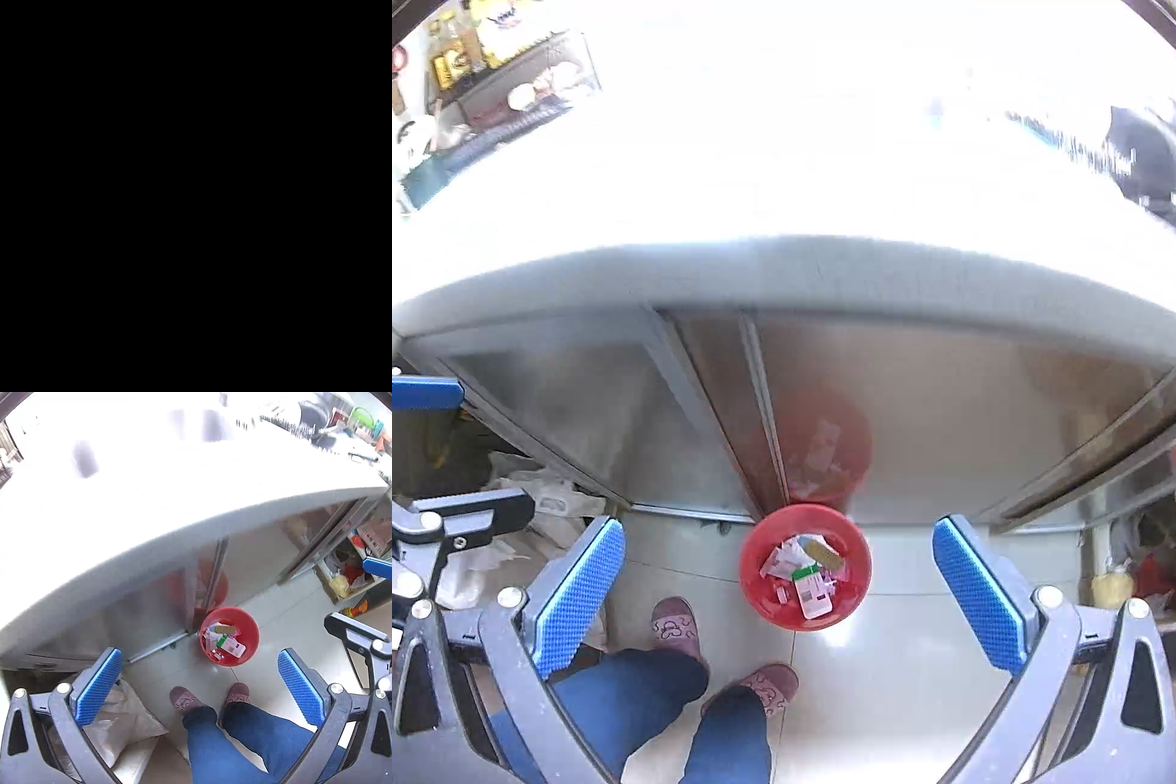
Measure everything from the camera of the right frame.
Q: Need the farther of the white counter @ 826,266 and the spot at pixel 875,362 from the camera.
A: That would be the spot at pixel 875,362.
Q: Check the photo: how much farther is the spot at pixel 653,592 than the spot at pixel 941,412, in cm?
A: The spot at pixel 653,592 is farther by 42.2 cm.
Q: Of the two, the spot at pixel 680,441 and the spot at pixel 495,212, which one is farther back?
A: the spot at pixel 680,441
Q: Which of the spot at pixel 761,449 and the spot at pixel 652,618 is the camera farther from?
A: The spot at pixel 652,618, it's more distant.
Q: Report the point-to-point distance between the white counter @ 826,266 and the spot at pixel 495,212. [cm]
A: My estimate is 26.6 cm.
Q: Straight-line distance, the spot at pixel 653,592 to the spot at pixel 941,412, in cm?
A: Best guess: 73.8 cm.
Q: How far does the spot at pixel 761,449 sit from the spot at pixel 680,441, in cm?
A: Just about 8.8 cm.
